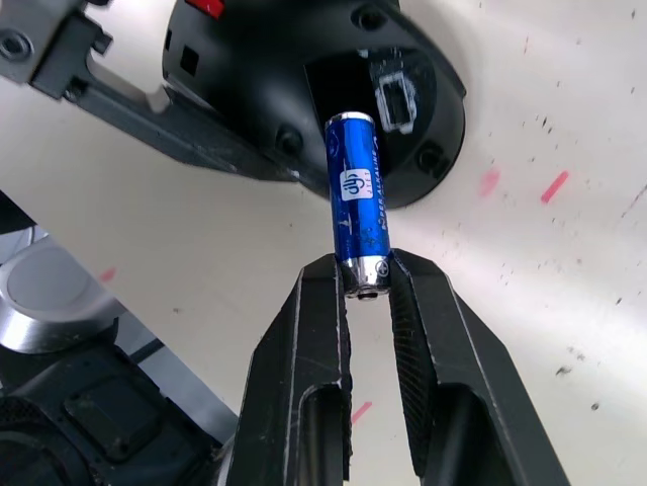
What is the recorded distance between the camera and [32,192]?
16.7 centimetres

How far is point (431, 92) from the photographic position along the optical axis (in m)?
0.105

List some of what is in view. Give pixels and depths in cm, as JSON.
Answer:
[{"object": "blue battery", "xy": [361, 203], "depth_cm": 9.8}]

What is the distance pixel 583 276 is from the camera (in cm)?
12.0

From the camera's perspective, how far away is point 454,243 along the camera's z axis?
0.421ft

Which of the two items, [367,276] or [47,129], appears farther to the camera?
[47,129]

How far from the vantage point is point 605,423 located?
12.0 cm

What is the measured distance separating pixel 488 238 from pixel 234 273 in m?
0.089

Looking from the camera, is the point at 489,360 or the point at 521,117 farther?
the point at 521,117

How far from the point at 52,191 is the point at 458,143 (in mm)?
161

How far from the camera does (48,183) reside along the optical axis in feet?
0.539

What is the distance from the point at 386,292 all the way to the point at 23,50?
9.9 cm

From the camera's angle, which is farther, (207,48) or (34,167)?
(34,167)

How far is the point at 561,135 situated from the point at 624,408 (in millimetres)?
86

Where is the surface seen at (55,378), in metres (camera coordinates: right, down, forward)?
(-0.200, 0.105, 0.292)

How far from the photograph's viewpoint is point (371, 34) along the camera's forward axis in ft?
0.338

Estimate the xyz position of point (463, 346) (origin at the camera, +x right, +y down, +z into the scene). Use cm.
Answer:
(2.3, 1.8, 6.4)

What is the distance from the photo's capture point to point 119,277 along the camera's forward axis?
0.522ft
